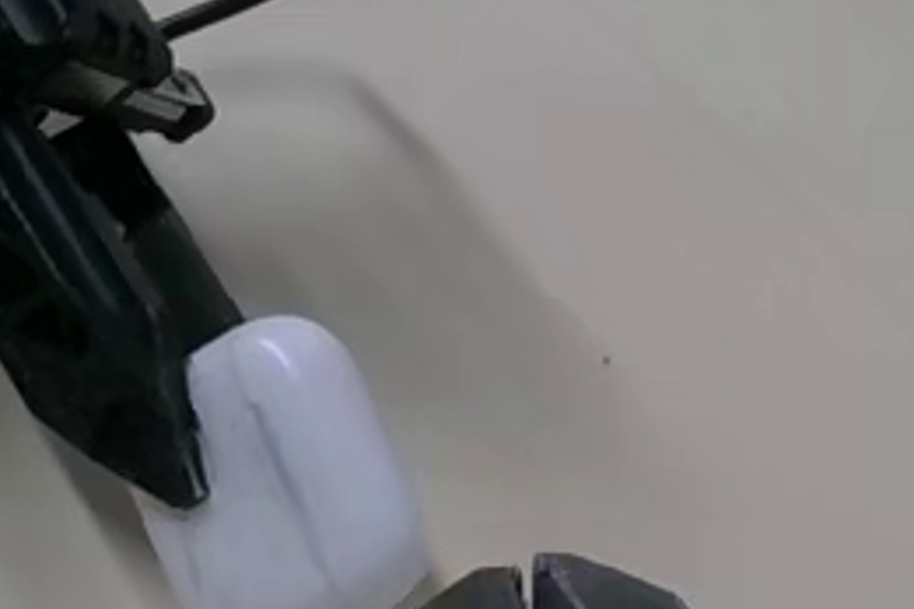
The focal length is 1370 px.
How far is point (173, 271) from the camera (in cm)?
24.1
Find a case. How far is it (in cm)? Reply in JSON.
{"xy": [295, 495], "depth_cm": 22.0}
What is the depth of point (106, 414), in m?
0.22
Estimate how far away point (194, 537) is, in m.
0.22
